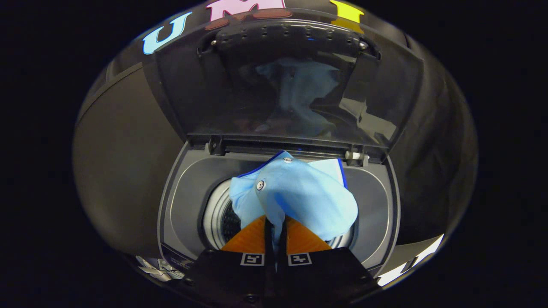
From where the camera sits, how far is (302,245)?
0.268 feet

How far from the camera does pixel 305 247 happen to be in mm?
79

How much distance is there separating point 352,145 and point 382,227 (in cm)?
16.3

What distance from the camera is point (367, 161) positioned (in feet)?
0.651

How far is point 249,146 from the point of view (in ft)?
0.771

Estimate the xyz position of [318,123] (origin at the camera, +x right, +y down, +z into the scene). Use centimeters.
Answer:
(5.9, -6.0, 18.8)

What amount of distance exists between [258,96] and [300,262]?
0.642ft

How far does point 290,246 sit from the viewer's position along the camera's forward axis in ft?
0.266

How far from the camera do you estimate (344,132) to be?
0.634ft

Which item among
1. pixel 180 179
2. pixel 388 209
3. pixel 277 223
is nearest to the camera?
pixel 277 223

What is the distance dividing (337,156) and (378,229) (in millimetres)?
159

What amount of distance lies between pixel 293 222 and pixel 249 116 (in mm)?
168

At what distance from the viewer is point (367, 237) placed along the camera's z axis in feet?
0.528

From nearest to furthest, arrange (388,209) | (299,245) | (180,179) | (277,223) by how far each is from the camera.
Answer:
(299,245) → (277,223) → (388,209) → (180,179)

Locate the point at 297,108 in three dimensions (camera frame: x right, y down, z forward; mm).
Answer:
(27, -78, 172)

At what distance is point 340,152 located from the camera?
0.719 ft

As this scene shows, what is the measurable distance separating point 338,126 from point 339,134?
17 millimetres

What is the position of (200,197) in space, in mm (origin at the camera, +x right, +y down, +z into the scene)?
(-151, 85, 236)

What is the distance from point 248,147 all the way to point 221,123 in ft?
0.216

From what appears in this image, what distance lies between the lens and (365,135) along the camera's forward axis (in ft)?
0.618

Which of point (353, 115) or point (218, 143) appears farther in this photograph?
point (218, 143)

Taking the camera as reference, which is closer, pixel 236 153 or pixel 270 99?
pixel 270 99

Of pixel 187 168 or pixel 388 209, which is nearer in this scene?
pixel 388 209
